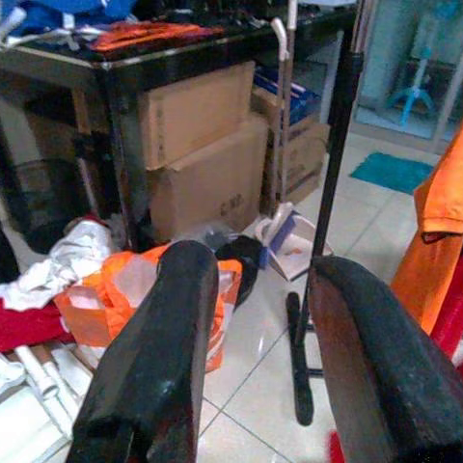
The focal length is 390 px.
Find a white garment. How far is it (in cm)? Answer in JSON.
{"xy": [77, 256], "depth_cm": 105.0}
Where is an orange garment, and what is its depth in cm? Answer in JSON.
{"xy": [446, 198], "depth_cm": 52.3}
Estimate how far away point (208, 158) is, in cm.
104.2
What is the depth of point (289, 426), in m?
0.846
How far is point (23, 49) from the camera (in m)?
0.832
